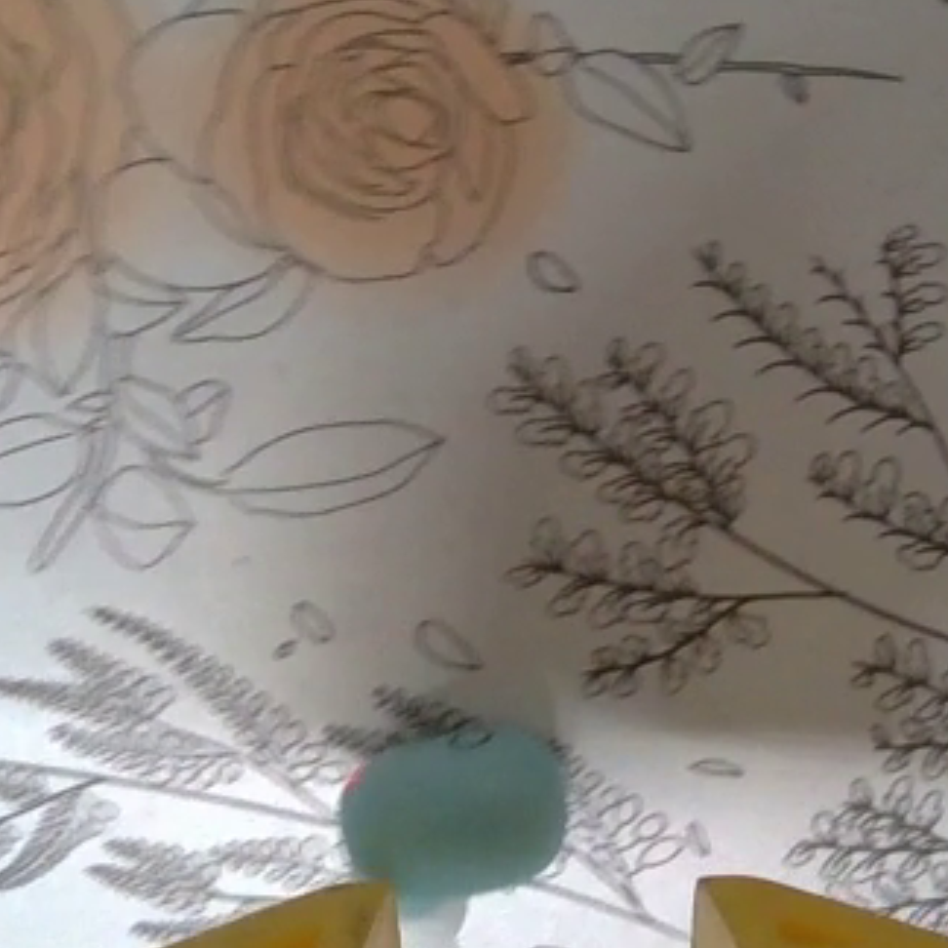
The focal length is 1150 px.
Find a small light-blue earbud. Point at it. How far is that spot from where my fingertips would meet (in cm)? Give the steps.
Where the fingertips would meet: pixel (546, 931), depth: about 9.3 cm
Small light-blue earbud: pixel (452, 811), depth: about 11.2 cm
Forward = object depth - fingertip depth = 11.2 - 9.3 = 1.9 cm
Right of the fingertips: about -0.9 cm
Down from the fingertips: about -0.5 cm
Distance = sqrt(forward^2 + right^2 + down^2) = sqrt(1.9^2 + (-0.9)^2 + (-0.5)^2) = 2.2 cm
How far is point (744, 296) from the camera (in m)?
0.102
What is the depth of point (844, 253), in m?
0.101
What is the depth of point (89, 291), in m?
0.104
